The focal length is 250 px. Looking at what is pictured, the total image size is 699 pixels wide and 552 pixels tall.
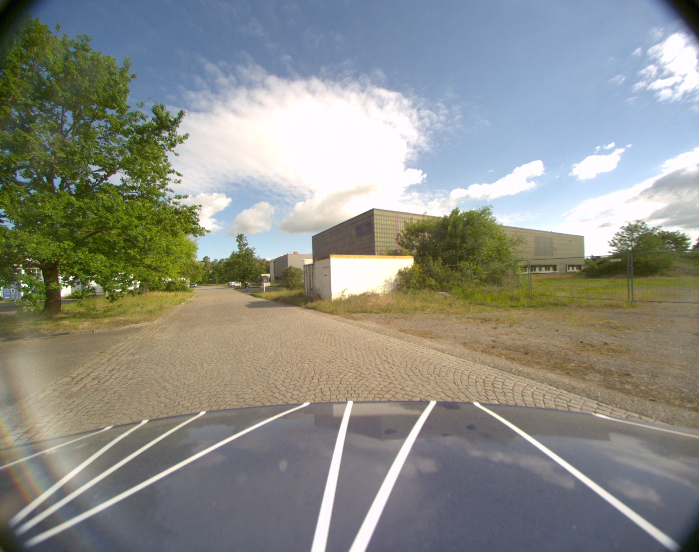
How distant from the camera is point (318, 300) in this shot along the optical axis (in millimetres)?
14946

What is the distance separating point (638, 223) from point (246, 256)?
2968 inches

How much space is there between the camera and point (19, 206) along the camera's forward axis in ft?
24.5

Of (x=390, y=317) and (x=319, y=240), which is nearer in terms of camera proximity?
(x=390, y=317)

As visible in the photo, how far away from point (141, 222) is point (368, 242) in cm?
2621

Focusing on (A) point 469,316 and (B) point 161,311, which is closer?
(A) point 469,316

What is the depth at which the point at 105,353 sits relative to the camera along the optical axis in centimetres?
622

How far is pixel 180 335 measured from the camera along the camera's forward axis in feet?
26.3

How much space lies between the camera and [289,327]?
8.61 metres

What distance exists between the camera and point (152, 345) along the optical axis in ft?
22.9

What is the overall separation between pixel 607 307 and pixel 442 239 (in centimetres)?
1171

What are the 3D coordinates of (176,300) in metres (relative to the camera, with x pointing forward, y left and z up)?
(18.94, 13.44, -1.65)

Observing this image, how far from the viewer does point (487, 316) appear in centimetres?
899

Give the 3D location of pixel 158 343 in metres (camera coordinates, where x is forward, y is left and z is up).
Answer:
(7.26, 5.69, -1.92)

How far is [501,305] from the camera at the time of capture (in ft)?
36.6

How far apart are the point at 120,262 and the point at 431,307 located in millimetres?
14199

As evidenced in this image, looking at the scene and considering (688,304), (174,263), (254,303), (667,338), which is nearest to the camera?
(667,338)

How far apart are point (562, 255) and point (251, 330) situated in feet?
240

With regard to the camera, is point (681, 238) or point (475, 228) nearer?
point (475, 228)

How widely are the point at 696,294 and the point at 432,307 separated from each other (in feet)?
45.0

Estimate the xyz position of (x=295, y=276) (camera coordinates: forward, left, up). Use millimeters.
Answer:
(29385, 6685, 315)

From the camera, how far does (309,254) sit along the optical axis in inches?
2852

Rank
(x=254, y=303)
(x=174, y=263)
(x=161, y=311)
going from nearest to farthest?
(x=161, y=311) → (x=254, y=303) → (x=174, y=263)
